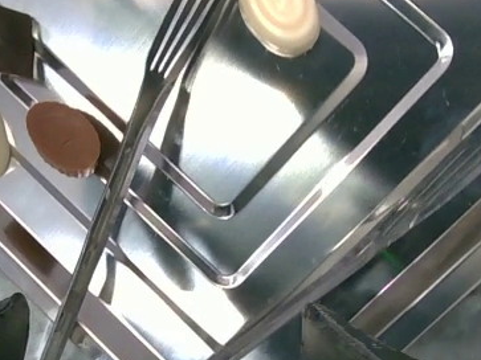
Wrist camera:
> After a horizontal flip of this photo, the chocolate at (x=62, y=134) would be on which side of the gripper: right or left?
Right.
> Turning the image 90 degrees clockwise, in which half would the chocolate at (x=62, y=134) land, bottom or top?
Top.
> To protect a centred gripper from the steel tray at (x=467, y=35), on which side should a bumper pad go, right or left?
Right.
